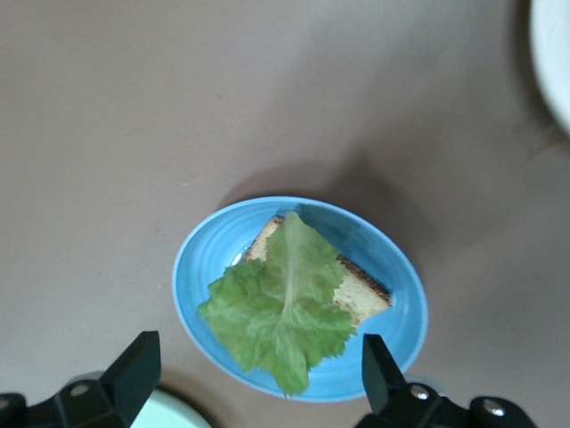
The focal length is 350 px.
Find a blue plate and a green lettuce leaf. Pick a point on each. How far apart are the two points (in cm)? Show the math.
Blue plate: at (218, 241), depth ≈ 27.3 cm
Green lettuce leaf: at (270, 311), depth ≈ 26.2 cm
Offset across the image ≈ 6.7 cm
Depth offset = 27.3 - 26.2 = 1.1 cm
Straight-line distance = √(offset across the image² + depth offset²) = √(6.7² + 1.1²) = 6.8 cm
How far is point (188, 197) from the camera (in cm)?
27.4
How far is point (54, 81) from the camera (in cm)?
25.5
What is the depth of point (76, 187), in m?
0.294
